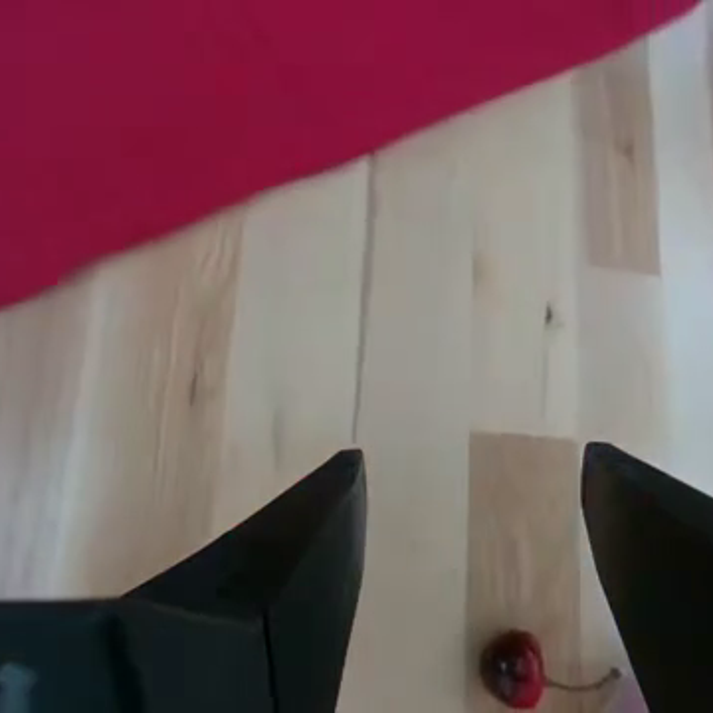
Query: Is the small red cherry at (515,670) sitting left or right of the fingertips? Tell me briefly.
Result: Going by the photo, right.
Query: Along the approach direction, how far must the gripper still advance to reach the small red cherry at (515,670) (millimeters)? A rough figure will do. Tell me briefly.
Result: That'd be 69 millimetres.
Query: Tell me whether the small red cherry at (515,670) is above or below the gripper axis in the wrist view, and how far. In millimeters, please. A rough figure will do. Tell me briefly.
Result: That's 114 millimetres down, gripper frame.
